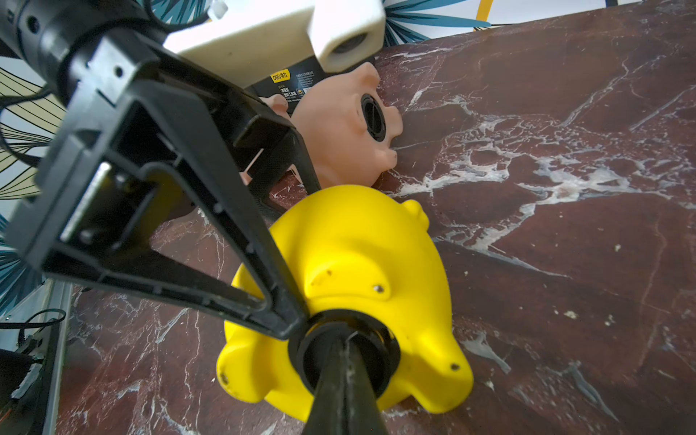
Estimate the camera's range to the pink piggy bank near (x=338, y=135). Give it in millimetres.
205
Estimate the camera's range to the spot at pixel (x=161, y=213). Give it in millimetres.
83
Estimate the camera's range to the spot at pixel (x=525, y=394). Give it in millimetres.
129
